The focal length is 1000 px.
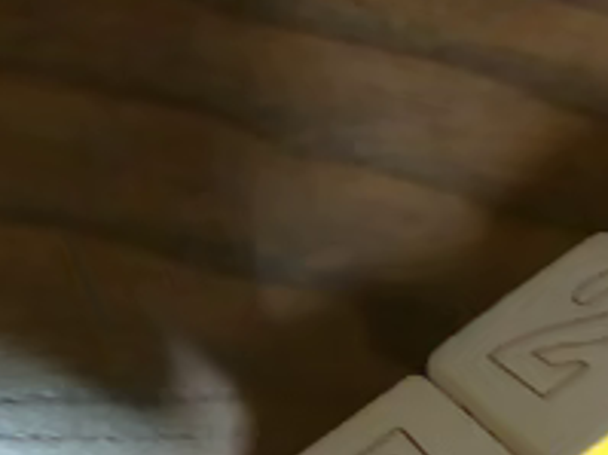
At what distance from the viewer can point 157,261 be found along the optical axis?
0.107 metres

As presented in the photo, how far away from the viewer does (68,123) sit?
3.94 inches

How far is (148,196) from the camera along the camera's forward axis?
10.5 centimetres

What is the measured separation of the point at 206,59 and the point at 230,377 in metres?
0.036

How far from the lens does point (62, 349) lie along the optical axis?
0.348ft

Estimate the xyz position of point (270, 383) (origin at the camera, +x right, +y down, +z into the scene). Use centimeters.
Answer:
(-0.4, 1.8, 11.6)

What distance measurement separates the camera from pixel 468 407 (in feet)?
0.367

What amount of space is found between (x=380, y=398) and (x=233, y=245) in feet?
0.089

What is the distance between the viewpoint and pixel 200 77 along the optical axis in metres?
0.104

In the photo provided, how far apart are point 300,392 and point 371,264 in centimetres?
1.7

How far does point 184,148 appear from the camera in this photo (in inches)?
4.13

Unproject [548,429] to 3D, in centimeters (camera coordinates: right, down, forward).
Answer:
(2.5, 2.1, 10.1)

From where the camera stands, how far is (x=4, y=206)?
0.328 ft

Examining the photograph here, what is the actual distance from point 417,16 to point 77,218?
0.042 meters

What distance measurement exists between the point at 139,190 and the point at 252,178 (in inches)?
0.49

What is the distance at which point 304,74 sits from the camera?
10.7 cm

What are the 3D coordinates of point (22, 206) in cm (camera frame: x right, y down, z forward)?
(-2.9, -0.2, 10.1)
